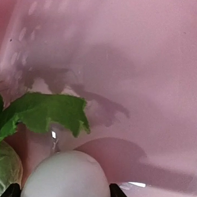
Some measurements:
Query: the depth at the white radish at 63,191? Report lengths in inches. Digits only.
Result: 2.8
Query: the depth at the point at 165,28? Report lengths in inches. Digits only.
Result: 2.8
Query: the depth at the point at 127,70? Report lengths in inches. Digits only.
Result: 3.2
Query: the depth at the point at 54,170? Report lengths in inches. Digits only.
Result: 3.1
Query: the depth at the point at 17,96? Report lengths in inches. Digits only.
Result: 4.0
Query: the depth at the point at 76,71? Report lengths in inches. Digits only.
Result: 3.4
